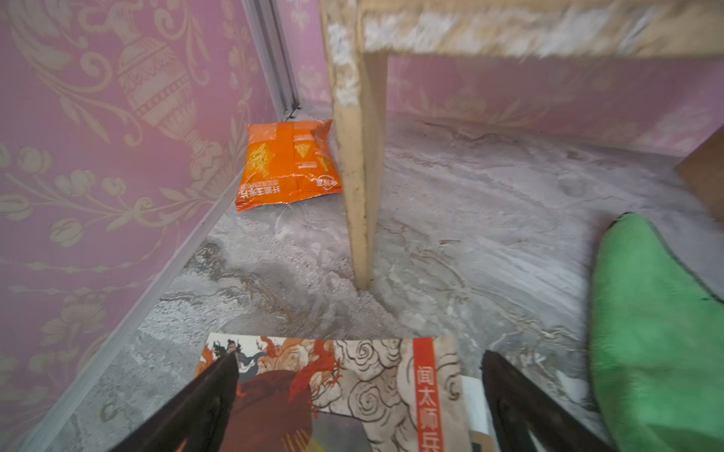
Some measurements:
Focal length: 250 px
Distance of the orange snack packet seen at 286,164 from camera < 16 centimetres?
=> no
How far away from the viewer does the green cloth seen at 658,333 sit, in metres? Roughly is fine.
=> approximately 0.21 metres
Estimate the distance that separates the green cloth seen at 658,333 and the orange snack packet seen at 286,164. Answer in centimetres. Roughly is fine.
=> approximately 38 centimetres
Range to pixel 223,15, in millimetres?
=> approximately 337 millimetres
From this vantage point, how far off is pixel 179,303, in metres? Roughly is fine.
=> approximately 0.25 metres
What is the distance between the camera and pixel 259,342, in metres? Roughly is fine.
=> approximately 0.18 metres
